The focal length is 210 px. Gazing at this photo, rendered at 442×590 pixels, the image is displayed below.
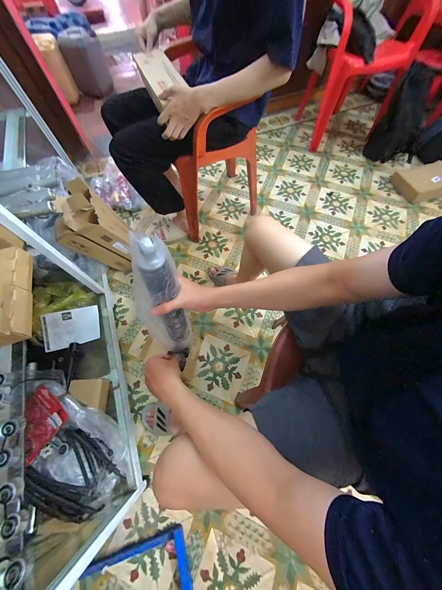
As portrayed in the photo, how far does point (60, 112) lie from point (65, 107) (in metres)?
0.050

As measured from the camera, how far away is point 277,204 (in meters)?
1.244

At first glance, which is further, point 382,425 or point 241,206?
point 241,206

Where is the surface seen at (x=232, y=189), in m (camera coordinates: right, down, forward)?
(0.073, -0.682, 1.309)

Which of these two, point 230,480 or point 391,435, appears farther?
point 391,435

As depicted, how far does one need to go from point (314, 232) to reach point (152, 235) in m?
0.920

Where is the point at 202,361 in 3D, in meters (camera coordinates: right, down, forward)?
(-0.078, 0.277, 0.910)

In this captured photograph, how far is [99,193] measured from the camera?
1.251 metres

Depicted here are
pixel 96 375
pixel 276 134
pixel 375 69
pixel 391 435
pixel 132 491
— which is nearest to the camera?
pixel 391 435

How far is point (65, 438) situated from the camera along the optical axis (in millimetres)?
652

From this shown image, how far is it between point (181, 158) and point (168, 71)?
0.824ft

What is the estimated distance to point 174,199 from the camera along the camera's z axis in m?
0.977

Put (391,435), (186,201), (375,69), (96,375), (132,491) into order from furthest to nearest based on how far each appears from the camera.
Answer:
1. (375,69)
2. (186,201)
3. (96,375)
4. (132,491)
5. (391,435)

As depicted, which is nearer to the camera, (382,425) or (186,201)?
(382,425)

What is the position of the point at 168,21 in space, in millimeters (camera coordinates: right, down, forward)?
(-215, -1120, 805)

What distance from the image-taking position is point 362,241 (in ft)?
3.831

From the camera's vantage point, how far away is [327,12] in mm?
1059

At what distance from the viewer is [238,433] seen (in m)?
0.352

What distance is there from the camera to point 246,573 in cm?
69.6

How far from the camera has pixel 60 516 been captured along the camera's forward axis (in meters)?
0.592

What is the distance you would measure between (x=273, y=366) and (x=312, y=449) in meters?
0.181

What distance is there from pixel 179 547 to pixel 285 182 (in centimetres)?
173.8

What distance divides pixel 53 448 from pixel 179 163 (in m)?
1.058
